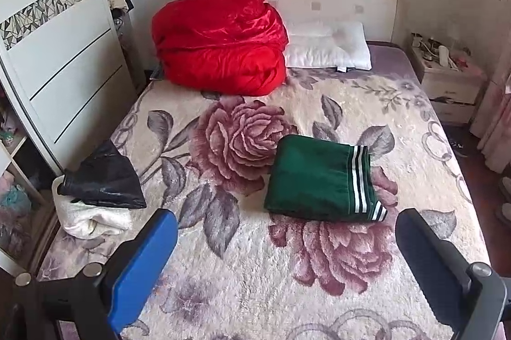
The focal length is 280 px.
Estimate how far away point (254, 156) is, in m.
1.017
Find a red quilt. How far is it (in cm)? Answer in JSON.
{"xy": [221, 46], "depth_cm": 122.3}
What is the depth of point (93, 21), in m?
1.484
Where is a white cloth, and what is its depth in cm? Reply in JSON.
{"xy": [94, 220], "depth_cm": 79.1}
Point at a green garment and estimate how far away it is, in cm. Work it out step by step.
Position in the image: (320, 182)
Edge pixels: (271, 172), (374, 190)
Apparent size = sqrt((374 - 271)^2 + (190 - 172)^2) = 105 px
True size: about 34.9 cm
Distance = focal length * true size / apparent size = 280 * 34.9 / 105 = 93.1 cm
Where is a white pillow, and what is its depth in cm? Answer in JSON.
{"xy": [329, 46], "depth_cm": 142.2}
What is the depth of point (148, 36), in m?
2.052
